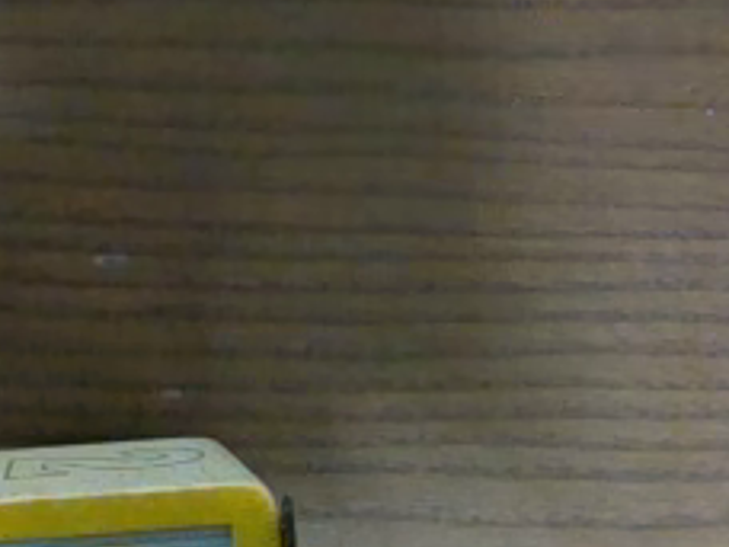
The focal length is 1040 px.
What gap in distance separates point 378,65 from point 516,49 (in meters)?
0.02

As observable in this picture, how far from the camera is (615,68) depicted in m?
0.14

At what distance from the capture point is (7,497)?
83mm

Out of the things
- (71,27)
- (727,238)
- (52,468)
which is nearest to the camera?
(52,468)

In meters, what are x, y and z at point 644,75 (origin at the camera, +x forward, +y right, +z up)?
(0.138, 0.032, 0.024)

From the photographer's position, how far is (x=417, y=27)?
13.0 cm

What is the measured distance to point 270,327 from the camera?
0.411 feet

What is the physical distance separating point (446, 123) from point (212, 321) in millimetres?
37

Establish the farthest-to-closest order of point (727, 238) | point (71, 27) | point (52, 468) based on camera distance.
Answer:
point (727, 238), point (71, 27), point (52, 468)

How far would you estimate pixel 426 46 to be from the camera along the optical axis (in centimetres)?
13.0

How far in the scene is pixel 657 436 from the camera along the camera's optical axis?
13.9cm

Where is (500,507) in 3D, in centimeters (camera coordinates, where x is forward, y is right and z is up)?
(13.3, 1.5, -2.8)

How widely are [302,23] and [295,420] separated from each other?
0.155ft

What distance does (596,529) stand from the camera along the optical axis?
0.14m

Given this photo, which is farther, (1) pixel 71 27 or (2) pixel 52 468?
(1) pixel 71 27

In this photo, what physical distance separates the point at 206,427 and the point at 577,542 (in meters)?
0.05

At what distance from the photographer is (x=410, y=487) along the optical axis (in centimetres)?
13.0

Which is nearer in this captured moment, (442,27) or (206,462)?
(206,462)

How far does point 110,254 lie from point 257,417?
0.03 meters

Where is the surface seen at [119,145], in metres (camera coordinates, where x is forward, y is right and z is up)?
(0.120, -0.029, 0.015)

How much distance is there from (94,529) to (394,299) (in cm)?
5.6

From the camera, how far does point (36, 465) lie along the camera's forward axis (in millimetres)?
99
